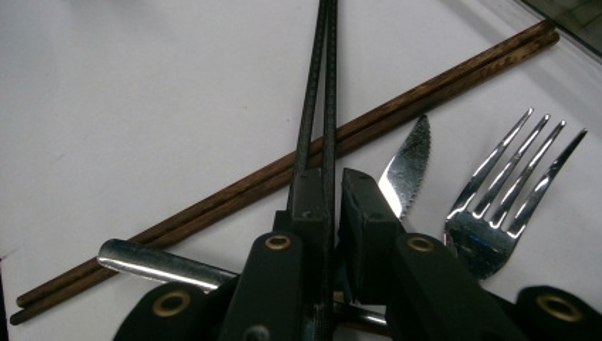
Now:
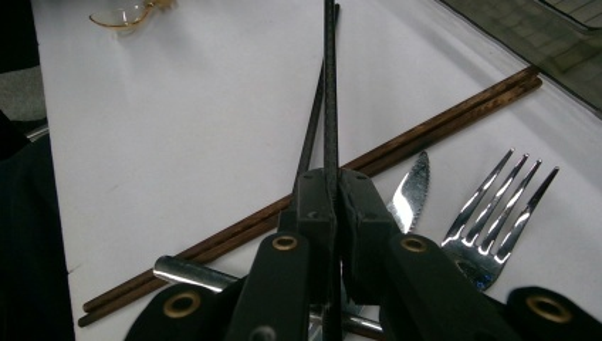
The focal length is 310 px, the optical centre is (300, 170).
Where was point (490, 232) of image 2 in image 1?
[503, 202]
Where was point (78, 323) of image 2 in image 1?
[11, 319]
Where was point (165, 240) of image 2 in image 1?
[121, 219]
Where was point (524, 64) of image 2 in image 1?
[538, 18]
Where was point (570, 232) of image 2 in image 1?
[590, 205]
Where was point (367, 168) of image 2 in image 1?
[361, 133]
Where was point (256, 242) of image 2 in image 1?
[230, 222]
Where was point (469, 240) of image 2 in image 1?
[478, 212]
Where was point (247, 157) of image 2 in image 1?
[220, 121]
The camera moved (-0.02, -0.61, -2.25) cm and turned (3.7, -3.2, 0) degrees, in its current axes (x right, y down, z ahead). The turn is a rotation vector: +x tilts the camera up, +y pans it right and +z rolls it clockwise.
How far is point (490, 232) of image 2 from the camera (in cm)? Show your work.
In image 1: (503, 202)
Lens distortion: small
Corrected for the turn = (503, 202) rotated by (-3.7, 3.2, 0) degrees = (531, 224)
Parallax in x = 531 - 490 = 41 px
Pixels from centre = 531 - 300 = 231 px
Depth = (focal length * move right - pixels from centre * move ahead) / parallax = (310 * (-0.02) - 231 * (-2.25)) / 41 = (-6.2 - (-519.75)) / 41 = 513.55 / 41 = 12.5 cm
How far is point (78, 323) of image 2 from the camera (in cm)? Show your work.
In image 1: (11, 319)
Lens distortion: small
Corrected for the turn = (11, 319) rotated by (-3.7, 3.2, 0) degrees = (33, 336)
Parallax in x = 33 - 78 = -45 px
Pixels from centre = 33 - 300 = -267 px
Depth = (focal length * move right - pixels from centre * move ahead) / parallax = (310 * (-0.02) - (-267) * (-2.25)) / (-45) = (-6.2 - 600.75) / (-45) = -606.95 / (-45) = 13.5 cm
